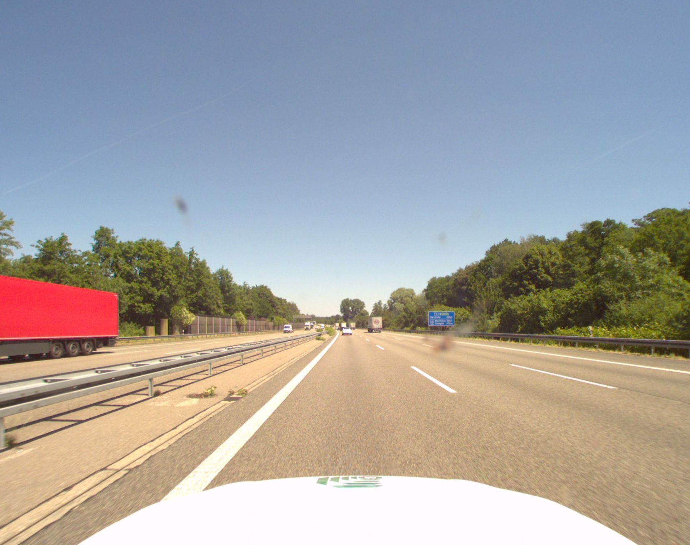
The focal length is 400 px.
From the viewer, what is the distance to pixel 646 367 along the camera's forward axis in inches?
506

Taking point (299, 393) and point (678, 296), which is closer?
point (299, 393)

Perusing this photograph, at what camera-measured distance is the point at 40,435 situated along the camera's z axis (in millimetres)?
5529

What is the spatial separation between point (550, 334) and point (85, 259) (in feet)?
176

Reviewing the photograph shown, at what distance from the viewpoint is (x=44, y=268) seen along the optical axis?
4246 centimetres

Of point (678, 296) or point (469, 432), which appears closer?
point (469, 432)

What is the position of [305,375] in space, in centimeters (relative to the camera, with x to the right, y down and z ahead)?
(-127, 324, 1245)

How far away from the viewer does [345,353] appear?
2267cm

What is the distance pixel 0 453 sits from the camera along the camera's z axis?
469 cm

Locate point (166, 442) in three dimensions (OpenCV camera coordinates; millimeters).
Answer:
(-2485, 2321, 5335)

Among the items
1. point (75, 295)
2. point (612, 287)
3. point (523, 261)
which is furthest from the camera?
point (523, 261)

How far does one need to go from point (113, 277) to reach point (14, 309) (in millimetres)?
36592

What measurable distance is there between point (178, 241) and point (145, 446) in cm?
6589

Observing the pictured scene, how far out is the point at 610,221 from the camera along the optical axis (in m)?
55.4

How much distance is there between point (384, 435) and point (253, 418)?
243 cm

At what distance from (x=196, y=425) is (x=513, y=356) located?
1605 cm

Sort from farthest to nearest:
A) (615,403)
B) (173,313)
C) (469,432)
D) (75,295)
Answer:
(173,313) → (75,295) → (615,403) → (469,432)

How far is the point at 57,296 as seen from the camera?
21872 mm

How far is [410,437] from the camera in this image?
5230mm

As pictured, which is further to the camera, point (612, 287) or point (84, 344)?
point (612, 287)

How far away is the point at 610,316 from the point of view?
25646 mm

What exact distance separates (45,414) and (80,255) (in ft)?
163

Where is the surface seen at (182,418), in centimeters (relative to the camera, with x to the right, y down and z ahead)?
(-285, 253, 681)
